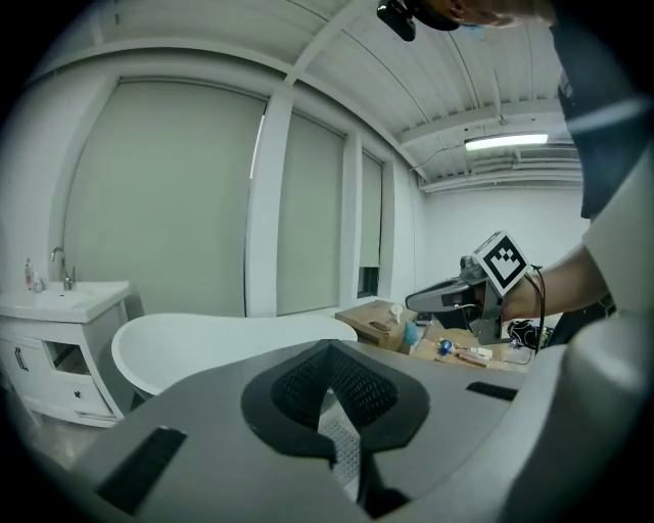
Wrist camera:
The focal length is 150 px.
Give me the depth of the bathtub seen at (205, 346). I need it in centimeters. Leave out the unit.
70.3

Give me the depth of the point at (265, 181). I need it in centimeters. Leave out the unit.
105.2

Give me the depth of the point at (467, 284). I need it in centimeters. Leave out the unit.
17.9

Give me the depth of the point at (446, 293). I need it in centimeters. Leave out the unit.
19.1

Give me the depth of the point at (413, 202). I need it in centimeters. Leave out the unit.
255.9

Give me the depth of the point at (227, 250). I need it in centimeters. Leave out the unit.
104.3

